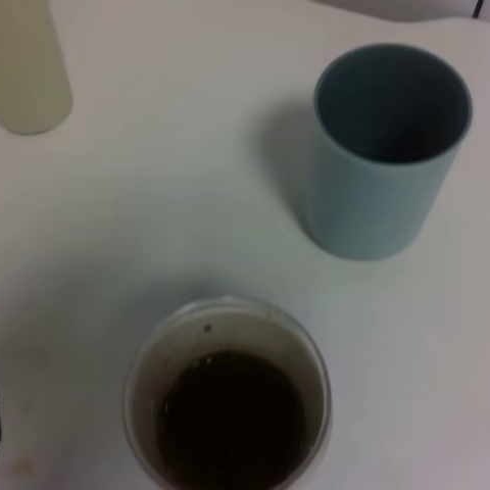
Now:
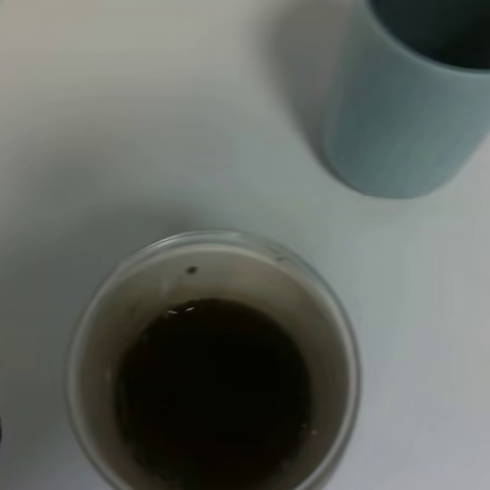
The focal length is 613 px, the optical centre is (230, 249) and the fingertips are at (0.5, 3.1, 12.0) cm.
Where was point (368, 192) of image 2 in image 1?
[345, 256]
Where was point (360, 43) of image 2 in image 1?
[320, 151]
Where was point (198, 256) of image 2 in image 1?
[211, 317]
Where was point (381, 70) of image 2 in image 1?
[337, 170]
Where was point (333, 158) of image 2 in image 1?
[315, 231]
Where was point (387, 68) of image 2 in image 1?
[341, 168]
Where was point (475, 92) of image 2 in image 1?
[410, 179]
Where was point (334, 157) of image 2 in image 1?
[316, 230]
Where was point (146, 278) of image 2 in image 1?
[174, 337]
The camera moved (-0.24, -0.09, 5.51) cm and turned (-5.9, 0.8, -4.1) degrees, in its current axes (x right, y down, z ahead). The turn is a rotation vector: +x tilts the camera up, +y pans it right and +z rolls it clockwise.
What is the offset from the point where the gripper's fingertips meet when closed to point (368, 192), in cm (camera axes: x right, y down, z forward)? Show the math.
Same point in image 1: (345, 256)
Lens distortion: small
With the camera's turn undone = (345, 256) rotated by (5.9, -0.8, 4.1) degrees = (338, 201)
Parallax in x = 338 - 368 = -30 px
Pixels from centre = 338 - 230 = 108 px
Depth = (focal length * move right - pixels from centre * move ahead) / parallax = (613 * (-0.24) - 108 * 5.51) / (-30) = (-147.12 - 595.08) / (-30) = -742.2 / (-30) = 24.7 cm
Right of the camera = (x - centre x) * depth / focal length = (368 - 230) * 24.7 / 613 = 5.6 cm
Down from the camera = (y - centre y) * depth / focal length = (192 - 249) * 24.7 / 613 = -2.3 cm
From the fingertips = (right, down, depth) - fingertips = (5.6, -2.3, 24.7) - (0.5, 3.1, 12.0) = (5.1, -5.4, 12.7) cm
Between the fingers? no
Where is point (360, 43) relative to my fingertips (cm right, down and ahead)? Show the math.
Same point in image 1: (320, 151)
Lens distortion: small
With the camera's turn undone = (320, 151) rotated by (5.9, -0.8, 4.1) degrees = (322, 92)
Parallax in y = 92 - 43 = 49 px
Pixels from centre = 92 - 249 = -157 px
Depth = (focal length * move down - pixels from centre * move ahead) / parallax = (613 * (-0.09) - (-157) * 5.51) / 49 = (-55.17 - (-865.07)) / 49 = 809.9 / 49 = 16.5 cm
Right of the camera = (x - centre x) * depth / focal length = (360 - 230) * 16.5 / 613 = 3.5 cm
Down from the camera = (y - centre y) * depth / focal length = (43 - 249) * 16.5 / 613 = -5.5 cm
From the fingertips = (right, down, depth) - fingertips = (3.5, -5.5, 16.5) - (0.5, 3.1, 12.0) = (3.0, -8.6, 4.5) cm
Between the fingers? no
